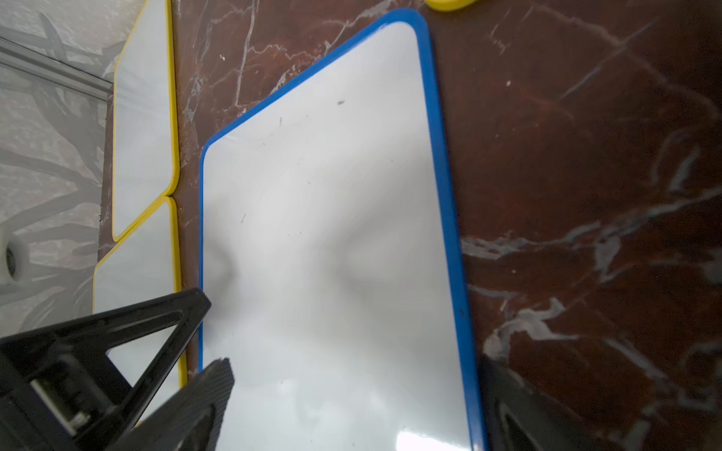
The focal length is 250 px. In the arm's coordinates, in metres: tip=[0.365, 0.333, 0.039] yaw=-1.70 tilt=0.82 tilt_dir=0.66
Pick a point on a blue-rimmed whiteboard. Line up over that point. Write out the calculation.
Blue-rimmed whiteboard: pixel (332, 271)
Where the gripper would land: (389, 349)
Gap right in the picture ≈ -0.034 m
Gap up in the picture ≈ 0.032 m
Picture right, in the arm's axes = (cos(yaw), sin(yaw)) = (cos(-1.70), sin(-1.70)) = (-0.129, -0.992)
Picture up, in the arm's axes = (-sin(yaw), cos(yaw)) = (0.992, -0.129)
Move = gap right × picture right + gap up × picture up = -0.034 × (-0.129, -0.992) + 0.032 × (0.992, -0.129) = (0.036, 0.030) m
New position = tip + move = (0.365, 0.333) + (0.036, 0.030) = (0.401, 0.363) m
Distance to move = √(0.036² + 0.030²) = 0.047 m
Already lined up (within 0.02 m)? 0.047 ≥ 0.02, so no
